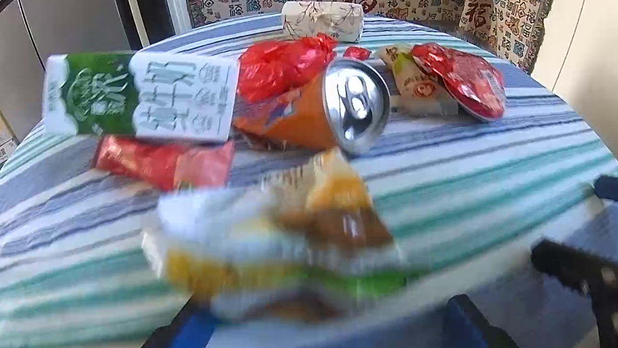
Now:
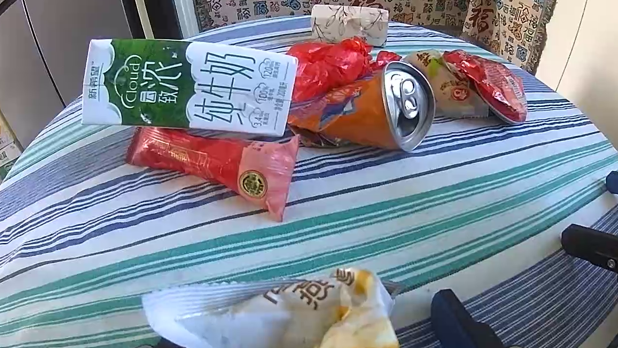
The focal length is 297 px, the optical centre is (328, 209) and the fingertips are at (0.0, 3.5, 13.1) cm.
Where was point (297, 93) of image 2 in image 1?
[250, 94]
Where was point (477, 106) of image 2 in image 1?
[445, 103]
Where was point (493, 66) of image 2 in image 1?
[468, 59]
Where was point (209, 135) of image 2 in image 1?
[158, 142]
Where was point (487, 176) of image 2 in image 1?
[447, 179]
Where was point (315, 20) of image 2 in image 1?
[286, 17]
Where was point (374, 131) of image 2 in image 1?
[317, 133]
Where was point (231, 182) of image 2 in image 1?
[169, 189]
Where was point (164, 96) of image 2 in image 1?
[113, 106]
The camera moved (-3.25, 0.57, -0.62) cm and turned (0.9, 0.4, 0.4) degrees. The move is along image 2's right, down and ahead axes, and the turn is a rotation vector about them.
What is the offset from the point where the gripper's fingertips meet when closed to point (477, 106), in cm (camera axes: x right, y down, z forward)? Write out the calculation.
Match in image 1: (445, 103)
Lens distortion: too large to triangulate
Depth ≈ 18.8 cm
Right of the camera ≈ 10.9 cm
Down from the camera ≈ -7.5 cm
From the fingertips = (right, down, depth) − fingertips = (10.9, -7.5, 18.8) − (0.0, 3.5, 13.1) = (10.9, -11.0, 5.7) cm
Between the fingers? no
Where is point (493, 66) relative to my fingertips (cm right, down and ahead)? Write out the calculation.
Match in image 1: (468, 59)
Lens distortion: too large to triangulate
Depth ≈ 20.0 cm
Right of the camera ≈ 13.8 cm
Down from the camera ≈ -12.0 cm
From the fingertips = (right, down, depth) − fingertips = (13.8, -12.0, 20.0) − (0.0, 3.5, 13.1) = (13.8, -15.5, 6.9) cm
Between the fingers? no
